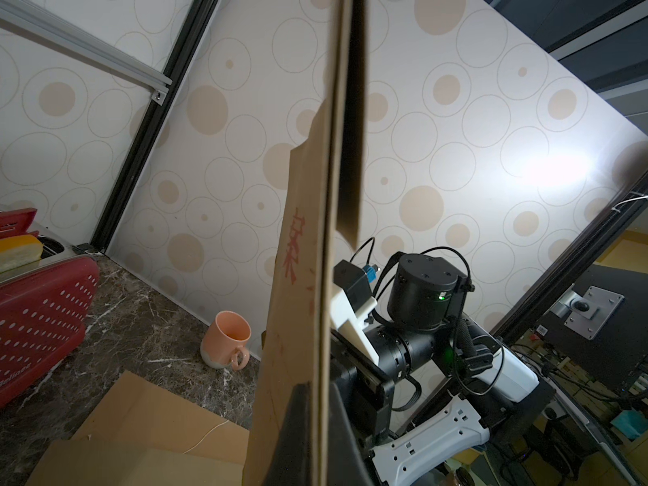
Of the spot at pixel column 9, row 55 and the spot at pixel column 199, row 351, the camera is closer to the spot at pixel column 9, row 55.
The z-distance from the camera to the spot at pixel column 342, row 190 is 0.09 meters.
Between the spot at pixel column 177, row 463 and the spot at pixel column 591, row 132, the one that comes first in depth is the spot at pixel column 177, row 463.
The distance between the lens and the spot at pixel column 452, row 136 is 0.65 meters.
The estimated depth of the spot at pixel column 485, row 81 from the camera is 0.62 meters.
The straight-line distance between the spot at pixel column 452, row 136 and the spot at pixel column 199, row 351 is 0.75 meters.
